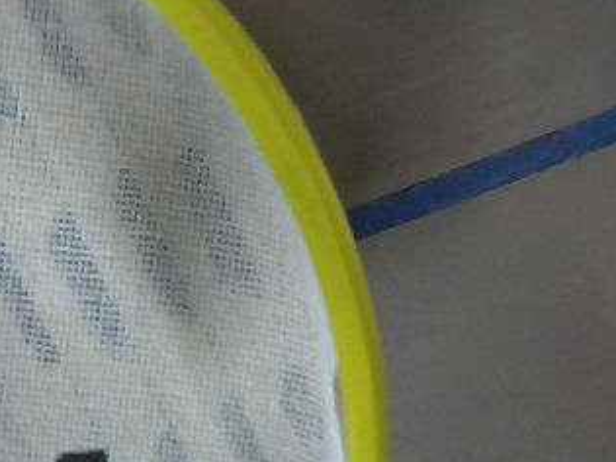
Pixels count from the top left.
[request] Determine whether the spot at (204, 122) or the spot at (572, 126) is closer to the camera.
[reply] The spot at (204, 122).
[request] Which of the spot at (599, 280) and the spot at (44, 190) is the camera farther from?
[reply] The spot at (599, 280) is farther.
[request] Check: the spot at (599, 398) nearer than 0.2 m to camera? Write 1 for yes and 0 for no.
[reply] 0
